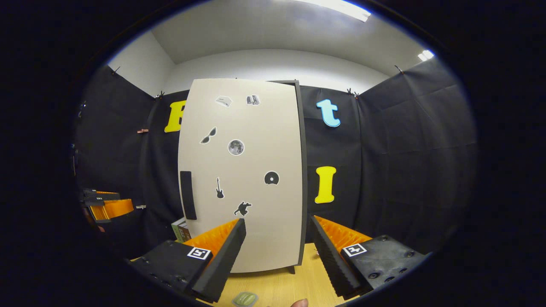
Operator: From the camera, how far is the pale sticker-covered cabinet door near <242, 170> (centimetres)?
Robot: 37.1 cm.
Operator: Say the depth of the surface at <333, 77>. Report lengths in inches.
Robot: 43.0 in.
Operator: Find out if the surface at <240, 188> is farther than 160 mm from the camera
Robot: Yes.
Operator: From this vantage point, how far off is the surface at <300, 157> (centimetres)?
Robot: 41.8 cm.
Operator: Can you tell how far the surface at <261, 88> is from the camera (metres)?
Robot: 0.408 m.
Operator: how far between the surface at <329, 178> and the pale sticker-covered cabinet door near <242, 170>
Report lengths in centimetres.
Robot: 80.5 cm.
